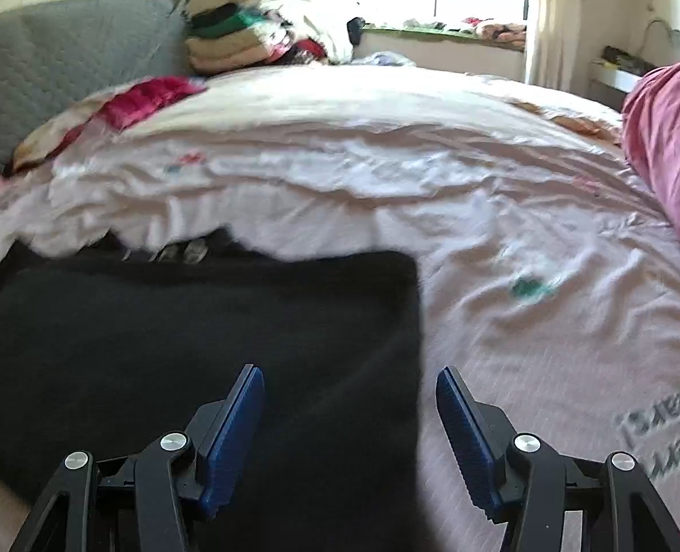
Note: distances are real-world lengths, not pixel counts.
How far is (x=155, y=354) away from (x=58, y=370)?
7.7 centimetres

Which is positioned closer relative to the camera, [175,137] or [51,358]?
[51,358]

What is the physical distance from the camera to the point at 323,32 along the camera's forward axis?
74.88 inches

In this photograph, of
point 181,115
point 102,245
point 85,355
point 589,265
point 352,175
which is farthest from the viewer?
point 181,115

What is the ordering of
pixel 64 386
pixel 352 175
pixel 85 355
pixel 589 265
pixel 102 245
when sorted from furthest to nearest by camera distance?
pixel 352 175 → pixel 102 245 → pixel 589 265 → pixel 85 355 → pixel 64 386

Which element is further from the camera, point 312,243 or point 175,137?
point 175,137

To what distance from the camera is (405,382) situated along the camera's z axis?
167mm

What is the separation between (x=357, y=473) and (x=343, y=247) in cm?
19.4

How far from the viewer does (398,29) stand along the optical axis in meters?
2.16

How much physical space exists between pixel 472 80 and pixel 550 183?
3.551ft

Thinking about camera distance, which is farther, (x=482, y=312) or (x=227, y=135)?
(x=227, y=135)

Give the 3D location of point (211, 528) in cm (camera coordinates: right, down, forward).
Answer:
(-5.5, 10.4, 11.1)

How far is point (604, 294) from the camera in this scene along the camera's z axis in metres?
0.22

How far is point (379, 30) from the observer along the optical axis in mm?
2184

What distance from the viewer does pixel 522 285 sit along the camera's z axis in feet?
0.77

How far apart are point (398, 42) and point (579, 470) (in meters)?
2.85

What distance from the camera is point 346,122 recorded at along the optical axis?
567 millimetres

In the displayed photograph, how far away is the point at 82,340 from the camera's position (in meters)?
0.19

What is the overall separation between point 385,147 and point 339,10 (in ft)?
7.84

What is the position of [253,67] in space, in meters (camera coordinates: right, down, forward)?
(-0.458, -1.095, 1.570)

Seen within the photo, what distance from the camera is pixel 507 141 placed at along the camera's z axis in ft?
1.58

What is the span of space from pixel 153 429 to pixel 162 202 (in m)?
0.30

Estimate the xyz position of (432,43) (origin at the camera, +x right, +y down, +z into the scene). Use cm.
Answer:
(68.4, -177.4, 218.3)
